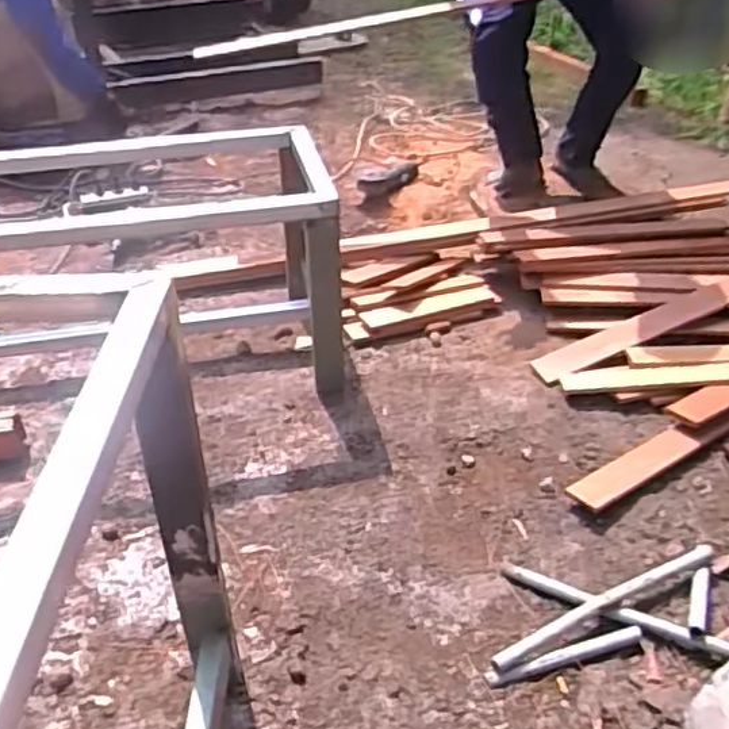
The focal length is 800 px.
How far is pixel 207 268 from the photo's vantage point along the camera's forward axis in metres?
1.919

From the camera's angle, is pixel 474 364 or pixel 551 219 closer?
pixel 474 364

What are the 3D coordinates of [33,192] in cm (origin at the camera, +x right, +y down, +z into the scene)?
(-102.1, -52.9, 244.6)

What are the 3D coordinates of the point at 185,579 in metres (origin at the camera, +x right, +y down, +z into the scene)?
(-0.212, 0.255, 0.936)

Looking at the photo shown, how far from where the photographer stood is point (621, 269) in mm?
1791

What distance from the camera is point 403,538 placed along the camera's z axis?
1270mm

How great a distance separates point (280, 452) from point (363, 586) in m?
0.338

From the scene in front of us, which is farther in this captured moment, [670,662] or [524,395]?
[524,395]

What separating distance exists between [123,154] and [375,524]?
0.908 meters

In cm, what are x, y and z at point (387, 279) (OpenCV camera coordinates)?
(5.3, -19.7, 185.8)

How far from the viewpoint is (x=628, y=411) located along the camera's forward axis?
4.909ft

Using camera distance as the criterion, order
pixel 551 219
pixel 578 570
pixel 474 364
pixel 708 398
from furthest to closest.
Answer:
pixel 551 219
pixel 474 364
pixel 708 398
pixel 578 570

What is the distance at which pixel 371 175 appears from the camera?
2.317 meters

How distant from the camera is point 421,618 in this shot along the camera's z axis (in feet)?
3.757

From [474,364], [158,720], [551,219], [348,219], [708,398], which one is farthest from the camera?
[348,219]

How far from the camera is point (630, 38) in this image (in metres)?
2.185

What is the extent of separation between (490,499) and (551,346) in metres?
0.475

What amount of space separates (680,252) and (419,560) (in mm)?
1014

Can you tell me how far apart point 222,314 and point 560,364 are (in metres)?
0.709

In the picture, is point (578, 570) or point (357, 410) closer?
point (578, 570)

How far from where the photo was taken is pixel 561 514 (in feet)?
4.256

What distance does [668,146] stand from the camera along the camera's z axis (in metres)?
2.702

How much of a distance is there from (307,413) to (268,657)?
540mm
